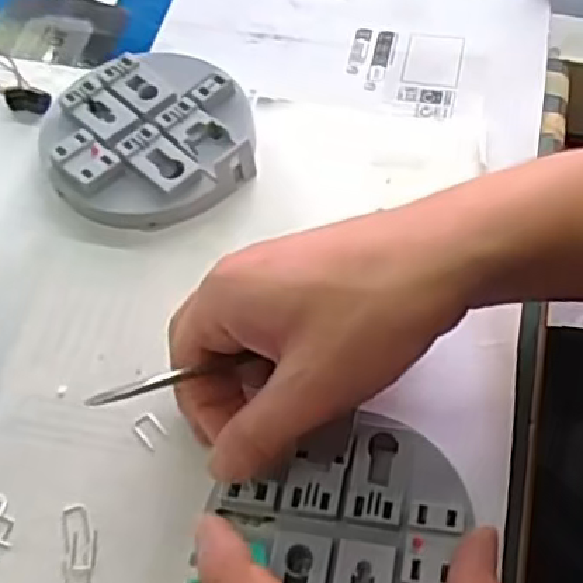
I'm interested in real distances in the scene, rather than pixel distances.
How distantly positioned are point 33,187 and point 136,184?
0.195 ft

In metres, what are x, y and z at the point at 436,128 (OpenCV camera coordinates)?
(0.077, -0.087, 0.436)

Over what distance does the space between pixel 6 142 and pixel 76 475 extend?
0.609ft

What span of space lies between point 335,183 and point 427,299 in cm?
16.4

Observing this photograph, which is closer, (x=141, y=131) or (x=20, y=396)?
(x=20, y=396)

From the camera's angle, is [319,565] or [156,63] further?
[156,63]

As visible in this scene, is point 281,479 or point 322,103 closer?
point 281,479

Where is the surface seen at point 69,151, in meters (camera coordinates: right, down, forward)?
(-0.104, -0.068, 0.417)

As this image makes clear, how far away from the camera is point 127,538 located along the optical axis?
345 mm

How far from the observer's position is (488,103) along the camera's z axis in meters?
0.431

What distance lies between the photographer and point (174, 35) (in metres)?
0.481

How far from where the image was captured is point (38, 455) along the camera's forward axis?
36.5 centimetres

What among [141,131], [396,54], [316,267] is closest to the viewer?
[316,267]

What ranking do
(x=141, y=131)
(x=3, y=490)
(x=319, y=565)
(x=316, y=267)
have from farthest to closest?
(x=141, y=131), (x=3, y=490), (x=319, y=565), (x=316, y=267)

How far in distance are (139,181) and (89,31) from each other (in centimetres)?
13.2

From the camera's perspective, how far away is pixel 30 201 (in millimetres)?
430

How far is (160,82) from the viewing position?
0.440 metres

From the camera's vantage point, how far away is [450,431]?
13.91 inches

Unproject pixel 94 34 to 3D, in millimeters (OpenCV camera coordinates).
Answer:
(-110, -147, 490)

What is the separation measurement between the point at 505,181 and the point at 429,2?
22.9cm

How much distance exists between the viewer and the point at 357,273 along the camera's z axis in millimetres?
279

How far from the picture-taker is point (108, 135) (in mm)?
423
